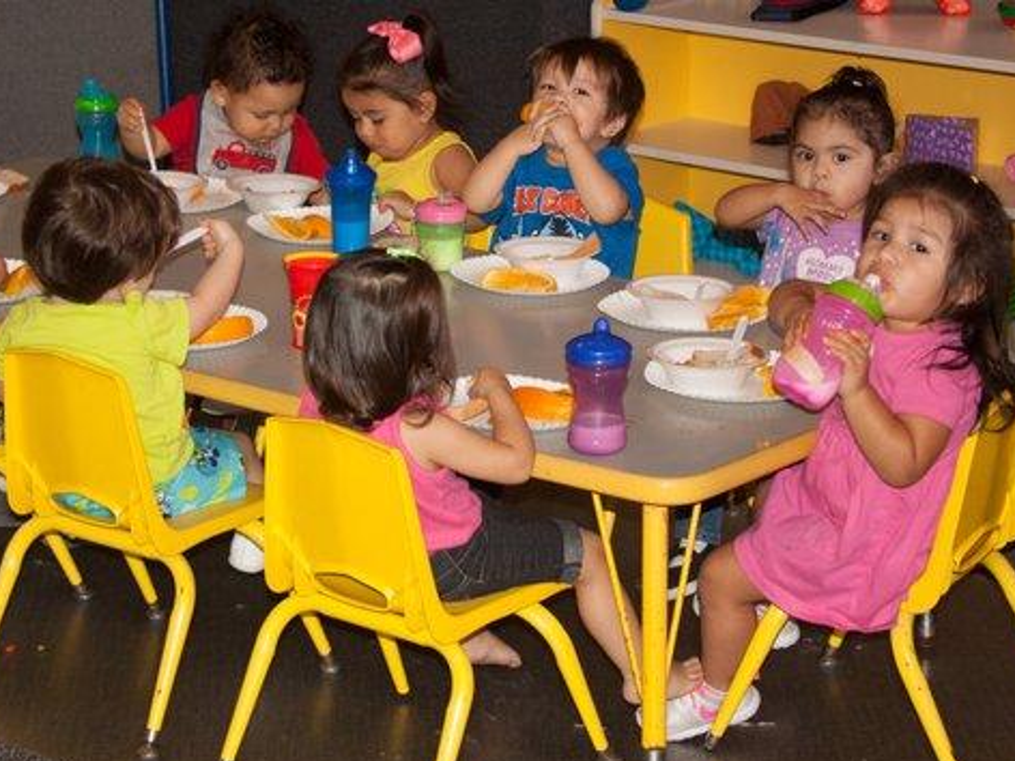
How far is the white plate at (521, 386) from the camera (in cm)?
325.2
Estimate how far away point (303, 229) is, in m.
4.203
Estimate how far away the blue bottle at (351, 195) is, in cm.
391.0
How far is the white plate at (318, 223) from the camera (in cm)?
421.5
